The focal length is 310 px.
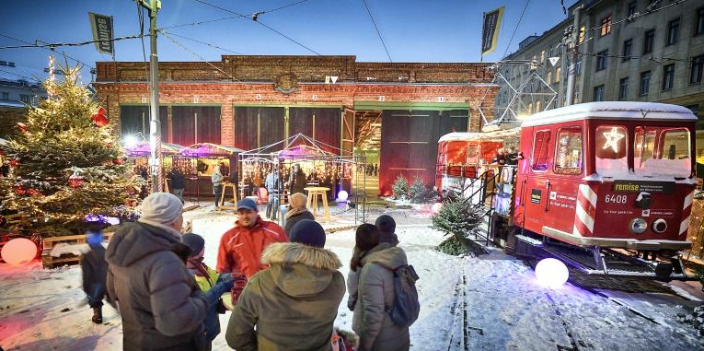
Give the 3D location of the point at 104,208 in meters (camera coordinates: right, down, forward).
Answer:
(-5.79, 0.77, 6.91)

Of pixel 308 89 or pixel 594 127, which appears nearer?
pixel 594 127

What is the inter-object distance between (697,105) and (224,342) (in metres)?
30.6

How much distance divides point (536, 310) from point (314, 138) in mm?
13297

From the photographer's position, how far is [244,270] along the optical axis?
354 centimetres

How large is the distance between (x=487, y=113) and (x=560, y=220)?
11544 millimetres

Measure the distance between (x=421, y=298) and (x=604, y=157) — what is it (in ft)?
14.2

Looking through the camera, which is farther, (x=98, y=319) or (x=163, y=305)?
(x=98, y=319)

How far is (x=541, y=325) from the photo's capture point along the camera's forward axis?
15.4 ft

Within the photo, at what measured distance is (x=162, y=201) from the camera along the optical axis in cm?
205

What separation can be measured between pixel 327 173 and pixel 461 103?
8.06 metres

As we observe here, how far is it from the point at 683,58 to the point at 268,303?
3283cm

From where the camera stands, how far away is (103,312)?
450 centimetres

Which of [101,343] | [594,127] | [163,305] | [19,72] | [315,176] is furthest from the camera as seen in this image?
[19,72]

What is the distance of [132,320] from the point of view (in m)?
1.96

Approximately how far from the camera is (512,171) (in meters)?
8.10

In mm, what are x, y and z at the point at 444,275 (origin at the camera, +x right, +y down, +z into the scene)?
(1895, 2088, 6513)

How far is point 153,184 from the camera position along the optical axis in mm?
7814

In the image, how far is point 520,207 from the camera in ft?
24.3

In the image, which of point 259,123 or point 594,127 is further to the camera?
point 259,123

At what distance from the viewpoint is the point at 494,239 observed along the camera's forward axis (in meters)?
8.63

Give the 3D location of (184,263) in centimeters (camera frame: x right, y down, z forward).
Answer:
(-119, 62, 212)

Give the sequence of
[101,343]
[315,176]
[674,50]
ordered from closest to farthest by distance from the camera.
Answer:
[101,343] → [315,176] → [674,50]
